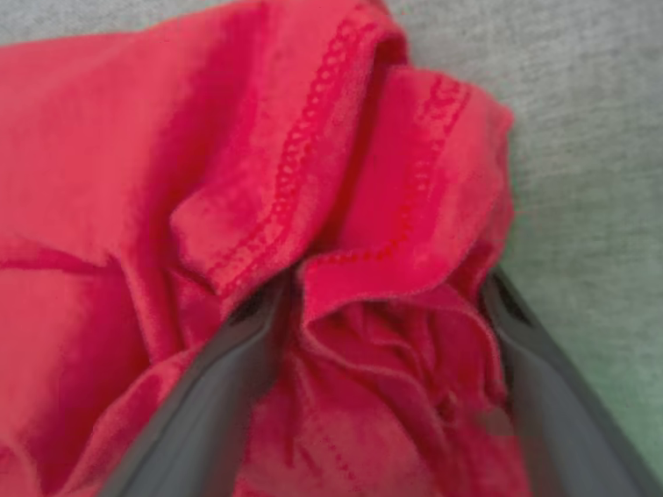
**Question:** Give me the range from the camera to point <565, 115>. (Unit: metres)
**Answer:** Somewhere near 0.083 m.

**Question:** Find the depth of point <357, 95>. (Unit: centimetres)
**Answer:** Close to 7.9 cm.

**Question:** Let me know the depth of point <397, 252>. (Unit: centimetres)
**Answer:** I'd say 8.2 cm.

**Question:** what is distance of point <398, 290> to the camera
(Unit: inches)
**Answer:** The camera is 3.1 in from point <398, 290>.

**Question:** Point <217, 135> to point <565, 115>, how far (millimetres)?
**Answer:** About 72 mm, straight-line.

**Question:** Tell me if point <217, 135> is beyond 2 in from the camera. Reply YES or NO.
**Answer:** YES.

